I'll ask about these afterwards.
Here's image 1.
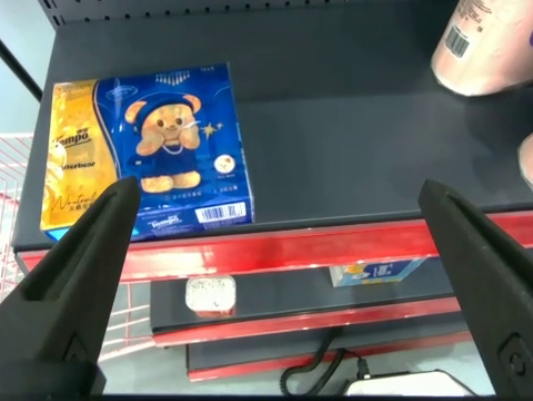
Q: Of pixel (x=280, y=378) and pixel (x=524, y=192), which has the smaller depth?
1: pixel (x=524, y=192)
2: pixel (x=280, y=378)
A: 1
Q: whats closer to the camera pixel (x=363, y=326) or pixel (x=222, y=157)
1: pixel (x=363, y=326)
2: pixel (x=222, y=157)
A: 2
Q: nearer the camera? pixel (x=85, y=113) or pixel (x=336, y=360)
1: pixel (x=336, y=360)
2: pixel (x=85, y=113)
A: 2
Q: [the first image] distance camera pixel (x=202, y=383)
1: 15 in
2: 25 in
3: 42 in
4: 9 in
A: 3
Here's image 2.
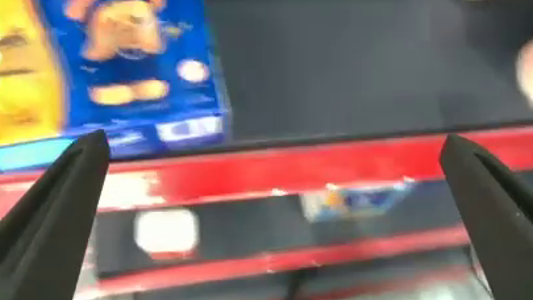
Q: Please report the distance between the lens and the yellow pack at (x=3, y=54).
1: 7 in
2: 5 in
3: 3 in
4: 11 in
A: 4
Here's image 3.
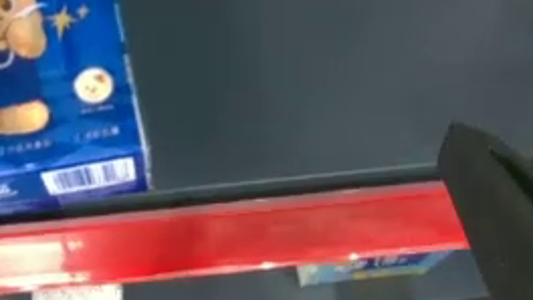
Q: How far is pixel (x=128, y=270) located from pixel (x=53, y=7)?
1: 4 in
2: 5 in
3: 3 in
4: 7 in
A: 2
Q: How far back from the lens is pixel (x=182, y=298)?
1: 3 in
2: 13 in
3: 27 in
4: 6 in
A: 3
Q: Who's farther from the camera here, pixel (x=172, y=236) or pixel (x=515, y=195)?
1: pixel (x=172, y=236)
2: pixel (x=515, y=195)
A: 1
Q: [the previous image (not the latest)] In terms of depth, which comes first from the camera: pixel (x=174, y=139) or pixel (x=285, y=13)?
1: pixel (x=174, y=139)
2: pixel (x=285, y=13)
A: 1
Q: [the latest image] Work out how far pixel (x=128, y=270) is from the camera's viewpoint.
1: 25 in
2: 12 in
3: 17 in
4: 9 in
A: 2
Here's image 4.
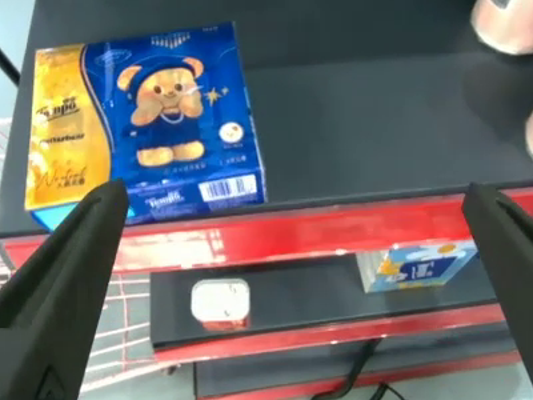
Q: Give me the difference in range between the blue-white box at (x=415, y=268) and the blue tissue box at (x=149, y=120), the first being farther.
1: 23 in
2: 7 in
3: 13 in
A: 3
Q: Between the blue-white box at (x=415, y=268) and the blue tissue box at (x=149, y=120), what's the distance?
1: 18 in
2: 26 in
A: 1
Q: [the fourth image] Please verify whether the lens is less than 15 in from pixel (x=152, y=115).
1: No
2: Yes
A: 2
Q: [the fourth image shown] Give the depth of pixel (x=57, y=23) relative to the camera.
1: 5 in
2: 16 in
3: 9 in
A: 2
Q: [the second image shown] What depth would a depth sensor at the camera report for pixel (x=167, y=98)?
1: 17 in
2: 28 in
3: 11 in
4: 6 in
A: 3
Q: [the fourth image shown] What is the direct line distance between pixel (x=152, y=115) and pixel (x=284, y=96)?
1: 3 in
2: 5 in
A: 2
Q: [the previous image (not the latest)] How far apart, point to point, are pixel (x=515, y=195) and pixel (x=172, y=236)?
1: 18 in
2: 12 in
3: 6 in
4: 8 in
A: 4
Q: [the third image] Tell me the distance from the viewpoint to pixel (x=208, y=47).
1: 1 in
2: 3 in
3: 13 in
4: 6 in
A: 3
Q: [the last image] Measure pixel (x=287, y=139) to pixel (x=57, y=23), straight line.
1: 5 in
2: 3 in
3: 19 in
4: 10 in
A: 4
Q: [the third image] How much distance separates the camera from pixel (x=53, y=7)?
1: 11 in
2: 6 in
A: 1
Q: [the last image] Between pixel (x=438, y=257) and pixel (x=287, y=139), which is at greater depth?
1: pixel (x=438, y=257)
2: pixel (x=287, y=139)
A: 1
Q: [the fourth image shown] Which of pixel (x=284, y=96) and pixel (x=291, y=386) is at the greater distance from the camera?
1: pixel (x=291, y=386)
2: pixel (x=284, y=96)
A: 1
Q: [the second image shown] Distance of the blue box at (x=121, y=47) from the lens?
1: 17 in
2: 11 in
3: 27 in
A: 2
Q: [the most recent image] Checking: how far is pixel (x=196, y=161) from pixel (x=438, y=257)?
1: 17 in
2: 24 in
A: 1
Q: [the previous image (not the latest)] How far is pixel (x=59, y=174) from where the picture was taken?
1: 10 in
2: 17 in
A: 1
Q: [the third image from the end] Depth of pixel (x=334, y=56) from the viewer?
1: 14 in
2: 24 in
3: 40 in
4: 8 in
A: 1
